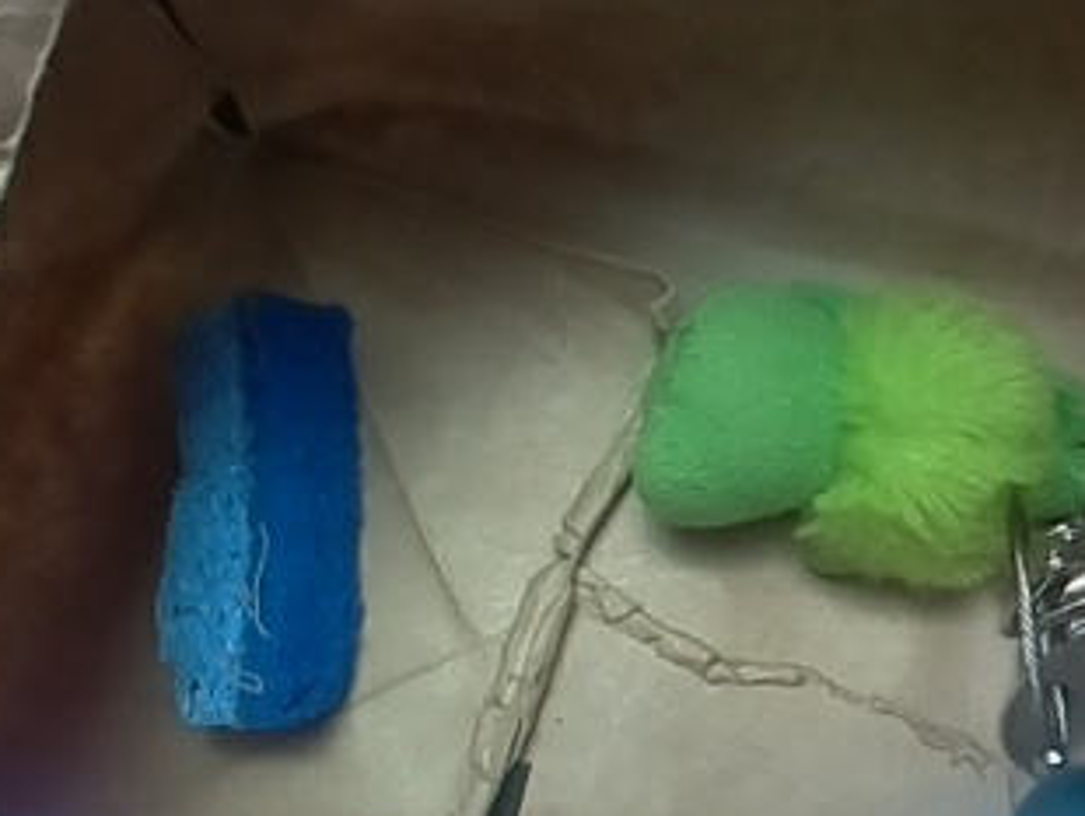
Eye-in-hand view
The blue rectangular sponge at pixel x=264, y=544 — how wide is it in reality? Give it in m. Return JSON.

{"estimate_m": 0.030}

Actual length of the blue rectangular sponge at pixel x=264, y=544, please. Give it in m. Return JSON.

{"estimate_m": 0.067}

